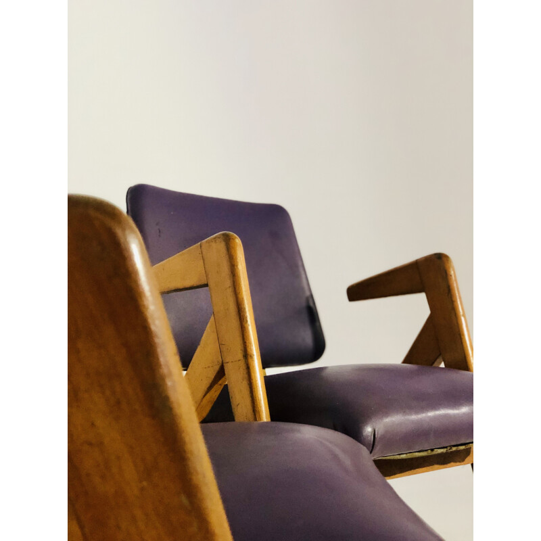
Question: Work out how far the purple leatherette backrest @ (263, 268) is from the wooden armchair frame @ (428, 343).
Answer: My estimate is 0.34 meters.

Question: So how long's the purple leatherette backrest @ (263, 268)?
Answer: It's about 0.47 meters long.

